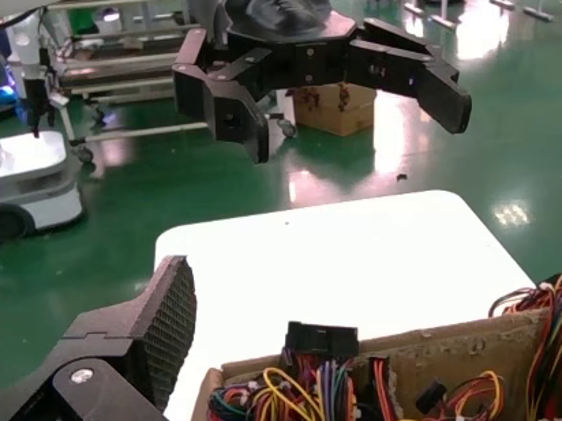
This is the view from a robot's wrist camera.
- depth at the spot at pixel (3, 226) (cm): 216.3
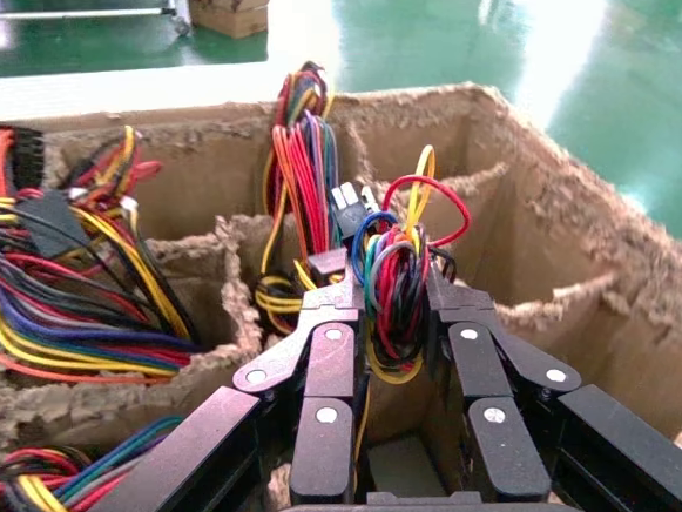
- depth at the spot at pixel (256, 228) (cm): 25.4
